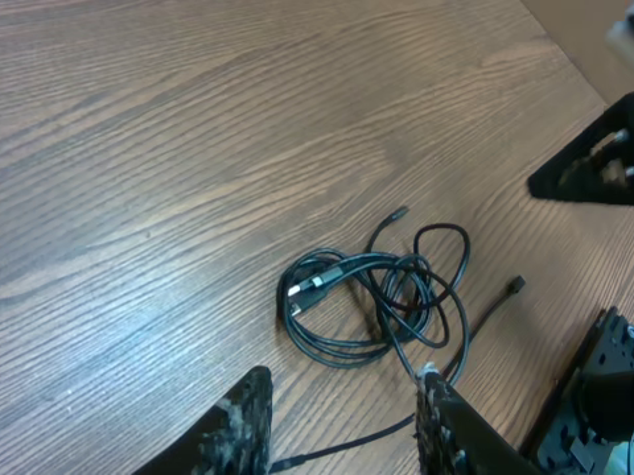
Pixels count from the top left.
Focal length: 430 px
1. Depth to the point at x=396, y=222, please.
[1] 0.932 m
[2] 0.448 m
2
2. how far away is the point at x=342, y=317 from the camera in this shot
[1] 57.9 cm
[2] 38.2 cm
2
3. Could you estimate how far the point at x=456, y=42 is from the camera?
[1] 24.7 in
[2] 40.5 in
1
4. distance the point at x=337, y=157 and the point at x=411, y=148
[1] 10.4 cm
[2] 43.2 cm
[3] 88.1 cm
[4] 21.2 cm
1
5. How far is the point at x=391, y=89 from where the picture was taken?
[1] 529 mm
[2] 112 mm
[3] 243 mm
1
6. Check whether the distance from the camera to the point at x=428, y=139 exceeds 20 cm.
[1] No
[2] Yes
2
